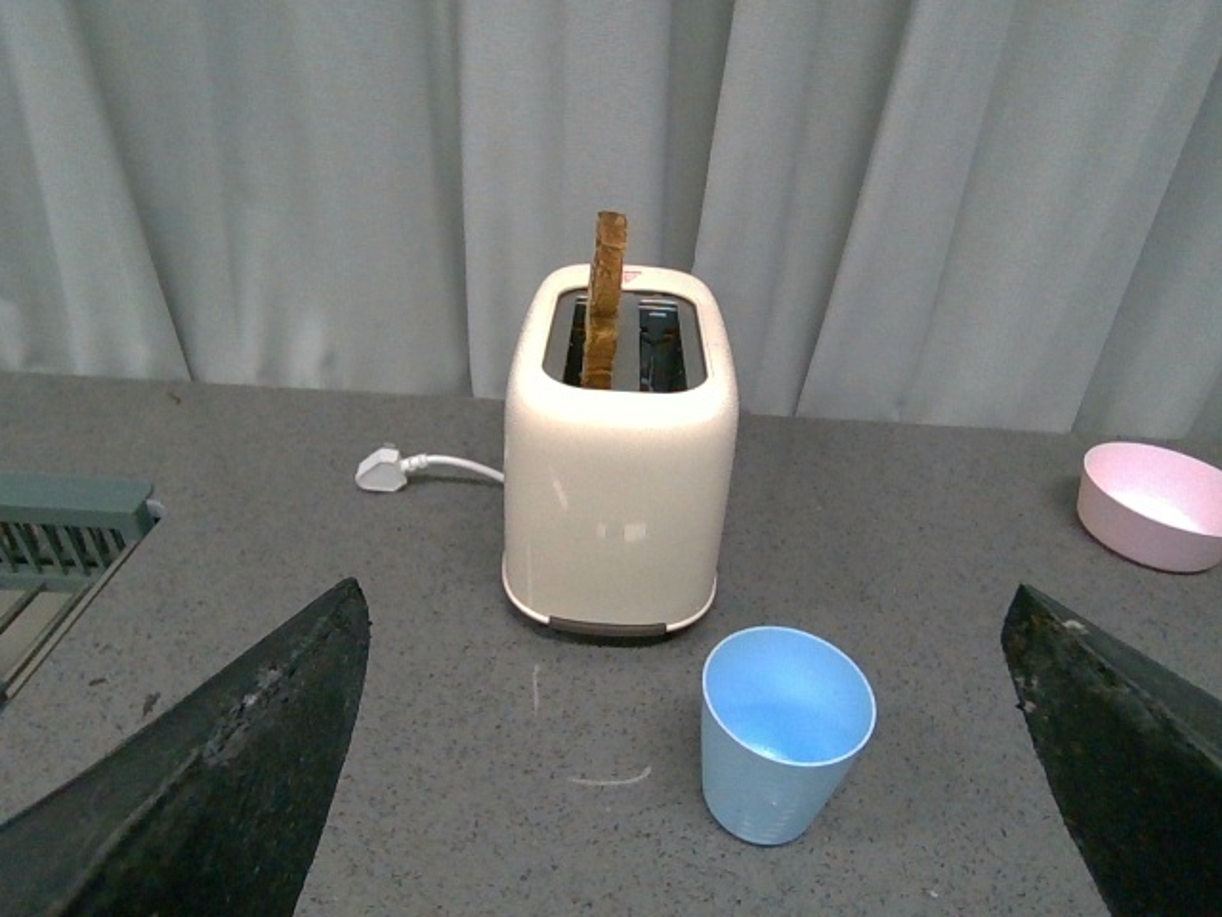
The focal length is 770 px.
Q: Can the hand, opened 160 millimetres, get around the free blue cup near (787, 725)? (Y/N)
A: Y
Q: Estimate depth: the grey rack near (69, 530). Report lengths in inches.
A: 22 inches
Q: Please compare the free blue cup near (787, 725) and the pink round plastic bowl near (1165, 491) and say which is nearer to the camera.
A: The free blue cup
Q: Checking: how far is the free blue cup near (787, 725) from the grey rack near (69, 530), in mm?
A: 517 millimetres
